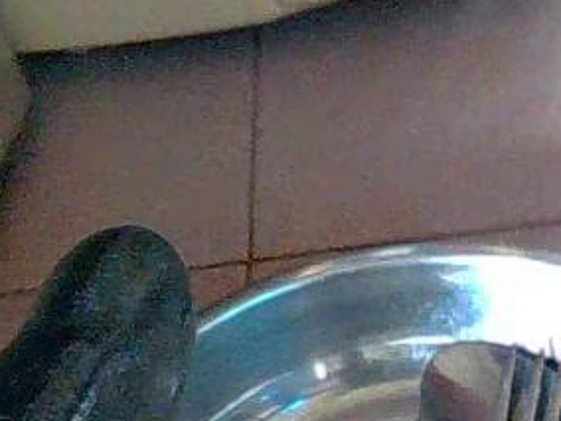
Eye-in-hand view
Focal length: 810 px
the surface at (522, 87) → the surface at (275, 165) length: 9 cm
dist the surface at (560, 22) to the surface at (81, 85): 18 cm
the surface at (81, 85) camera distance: 30 cm
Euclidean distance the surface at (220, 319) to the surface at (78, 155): 12 cm
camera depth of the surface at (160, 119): 28 cm
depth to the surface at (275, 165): 26 cm
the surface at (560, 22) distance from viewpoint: 29 cm
